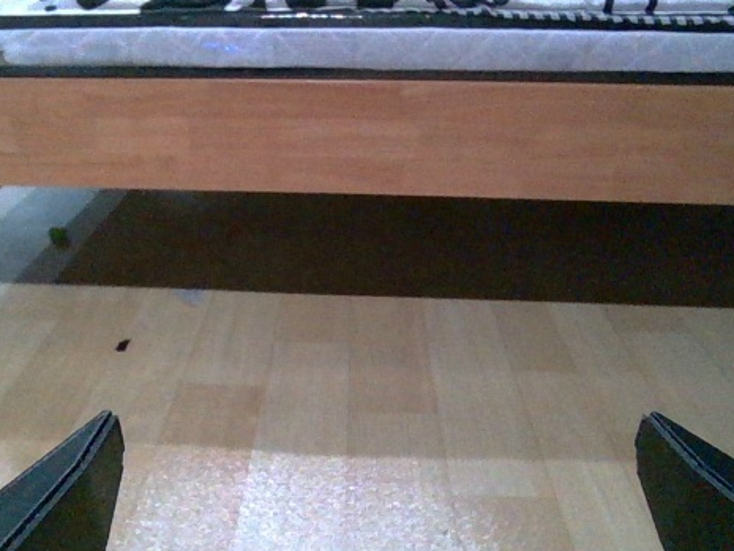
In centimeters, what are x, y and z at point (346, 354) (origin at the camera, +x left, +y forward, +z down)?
(3.5, 103.3, 13.0)

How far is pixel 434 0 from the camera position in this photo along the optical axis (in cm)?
91.1

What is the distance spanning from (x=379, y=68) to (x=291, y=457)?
0.550 meters

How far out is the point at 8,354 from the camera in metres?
0.990

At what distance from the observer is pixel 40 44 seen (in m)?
0.871

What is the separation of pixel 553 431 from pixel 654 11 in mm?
599

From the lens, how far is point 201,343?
3.418ft

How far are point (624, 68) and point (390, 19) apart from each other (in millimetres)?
329

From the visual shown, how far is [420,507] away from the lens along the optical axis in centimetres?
76.3

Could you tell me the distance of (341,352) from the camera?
3.400 feet

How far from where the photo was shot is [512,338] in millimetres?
1086

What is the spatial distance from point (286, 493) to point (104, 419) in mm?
729

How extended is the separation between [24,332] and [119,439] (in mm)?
1103

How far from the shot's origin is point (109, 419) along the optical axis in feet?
0.307

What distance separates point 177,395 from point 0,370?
30.3 centimetres

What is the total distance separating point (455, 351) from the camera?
104.9 cm

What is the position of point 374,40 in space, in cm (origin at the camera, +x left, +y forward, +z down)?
(-1.0, 86.9, -32.1)

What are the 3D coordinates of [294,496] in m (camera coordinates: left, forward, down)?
(0.091, 0.772, 0.277)
